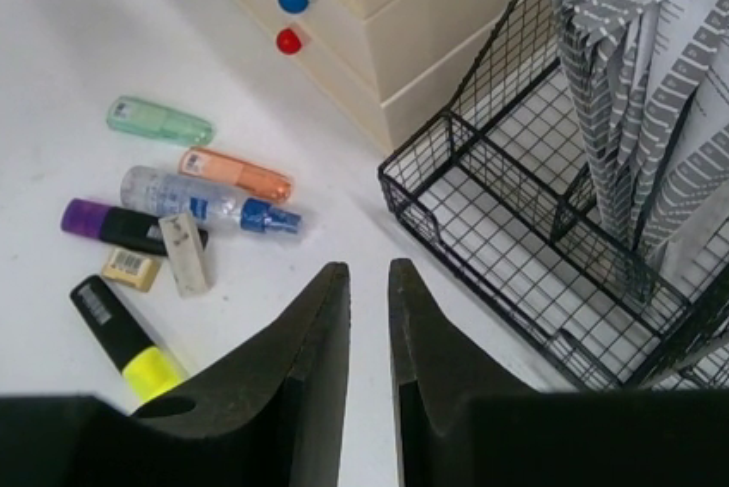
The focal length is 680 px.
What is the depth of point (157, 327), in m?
0.45
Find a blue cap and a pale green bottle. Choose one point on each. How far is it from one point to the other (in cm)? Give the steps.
Blue cap: at (262, 217), depth ≈ 45.4 cm
Pale green bottle: at (140, 117), depth ≈ 51.0 cm
Offset across the image ≈ 12.6 cm
Depth offset = 51.0 - 45.4 = 5.6 cm
Distance = sqrt(offset across the image^2 + depth offset^2) = sqrt(12.6^2 + 5.6^2) = 13.8 cm
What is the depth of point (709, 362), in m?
0.40
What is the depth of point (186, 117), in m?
0.51
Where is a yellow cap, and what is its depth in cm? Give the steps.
Position in the image: (152, 372)
Opposite edges: (131, 387), (169, 361)
Span in pixels = sqrt((169 - 131)^2 + (387 - 361)^2) = 46 px
Real span ≈ 2.8 cm
Distance = focal length * real span / span in pixels = 680 * 2.8 / 46 = 41.4 cm
